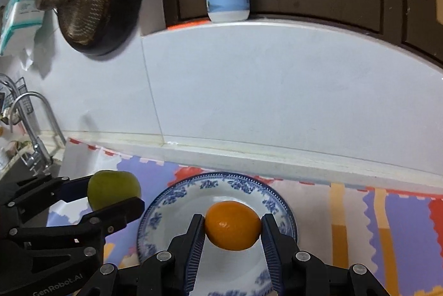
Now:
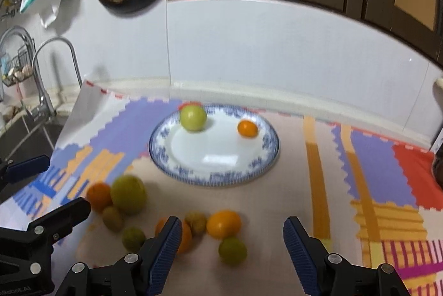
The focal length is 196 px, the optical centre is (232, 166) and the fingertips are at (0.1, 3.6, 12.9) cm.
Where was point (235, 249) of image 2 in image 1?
out of view
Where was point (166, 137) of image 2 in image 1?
[157, 227]
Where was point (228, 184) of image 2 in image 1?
out of view
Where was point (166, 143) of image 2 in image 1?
[157, 236]
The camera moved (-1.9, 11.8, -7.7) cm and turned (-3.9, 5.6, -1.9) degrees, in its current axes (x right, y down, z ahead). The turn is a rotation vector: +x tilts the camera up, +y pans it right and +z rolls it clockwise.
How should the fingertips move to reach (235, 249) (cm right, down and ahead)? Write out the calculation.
Same point in image 1: out of view, so can't triangulate
Depth by eye ≈ 18.0 cm
Right of the camera ≈ 0.3 cm
Down from the camera ≈ 8.1 cm
From the fingertips = (right, down, depth) - fingertips = (0.3, 8.1, 18.0) - (0.1, 3.6, 12.9) = (0.2, 4.5, 5.1) cm
Is that point where the fingertips would close? no
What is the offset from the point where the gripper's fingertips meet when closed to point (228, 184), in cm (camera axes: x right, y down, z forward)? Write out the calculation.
Same point in image 1: out of view, so can't triangulate
Depth by eye ≈ 25.5 cm
Right of the camera = (x - centre x) × depth / focal length = (228 - 232) × 25.5 / 196 = -0.5 cm
Down from the camera = (y - centre y) × depth / focal length = (184 - 166) × 25.5 / 196 = 2.3 cm
From the fingertips = (right, down, depth) - fingertips = (-0.5, 2.3, 25.5) - (0.1, 3.6, 12.9) = (-0.6, -1.3, 12.6) cm
Is that point where the fingertips would close? no
